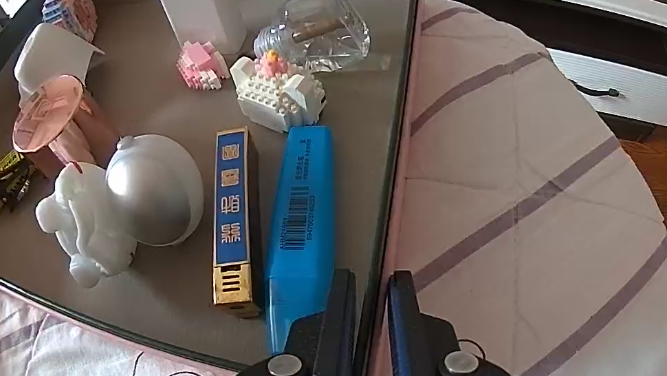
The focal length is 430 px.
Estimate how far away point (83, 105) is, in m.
0.162
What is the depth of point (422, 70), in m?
0.222
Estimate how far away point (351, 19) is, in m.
0.202
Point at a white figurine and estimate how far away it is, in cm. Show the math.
Pixel: (282, 96)
Endpoints: (268, 50), (289, 127)
Span in the image = sqrt((289 - 268)^2 + (127 - 50)^2) = 80 px
Actual span ≈ 3.7 cm
Distance from the camera = focal length * actual span / span in the image = 430 * 3.7 / 80 = 19.9 cm
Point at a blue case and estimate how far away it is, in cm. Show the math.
Pixel: (301, 230)
Endpoints: (269, 237), (333, 241)
Span in the image = sqrt((333 - 269)^2 + (241 - 237)^2) = 64 px
Actual span ≈ 2.5 cm
Distance from the camera = focal length * actual span / span in the image = 430 * 2.5 / 64 = 16.8 cm
